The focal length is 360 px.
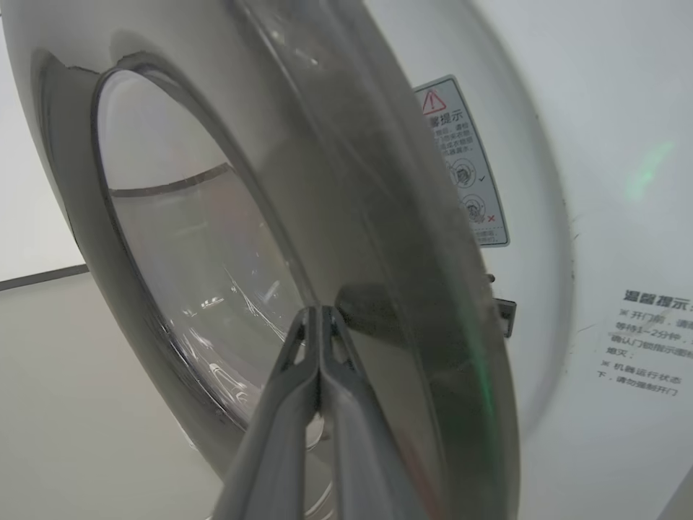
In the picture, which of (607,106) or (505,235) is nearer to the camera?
(607,106)

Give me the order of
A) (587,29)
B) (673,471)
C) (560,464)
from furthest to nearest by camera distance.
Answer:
(560,464)
(673,471)
(587,29)

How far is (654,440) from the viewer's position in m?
0.196

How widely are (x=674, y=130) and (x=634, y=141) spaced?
0.52 inches

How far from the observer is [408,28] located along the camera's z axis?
18.7 centimetres

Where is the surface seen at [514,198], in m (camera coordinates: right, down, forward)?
(0.086, -0.031, 0.197)

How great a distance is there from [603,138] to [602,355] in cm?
11.6

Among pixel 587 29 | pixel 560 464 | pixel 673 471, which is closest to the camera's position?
pixel 587 29

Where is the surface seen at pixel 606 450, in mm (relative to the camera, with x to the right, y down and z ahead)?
(156, 115, 217)

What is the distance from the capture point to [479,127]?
0.623 ft

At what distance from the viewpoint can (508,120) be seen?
183 mm

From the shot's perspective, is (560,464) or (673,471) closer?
(673,471)

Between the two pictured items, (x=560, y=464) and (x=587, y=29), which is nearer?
(x=587, y=29)

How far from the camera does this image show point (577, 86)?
0.162 meters

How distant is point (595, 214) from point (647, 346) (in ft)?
0.242

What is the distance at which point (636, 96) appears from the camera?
15.2 cm

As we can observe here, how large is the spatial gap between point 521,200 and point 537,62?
6.2cm

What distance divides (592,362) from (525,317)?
4.2cm

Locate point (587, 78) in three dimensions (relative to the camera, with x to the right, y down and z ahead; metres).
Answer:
(0.098, -0.074, 0.159)

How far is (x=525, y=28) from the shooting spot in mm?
163

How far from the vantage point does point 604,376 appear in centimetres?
20.8

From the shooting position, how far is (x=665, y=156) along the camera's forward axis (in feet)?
0.507

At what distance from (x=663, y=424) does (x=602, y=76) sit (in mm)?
175
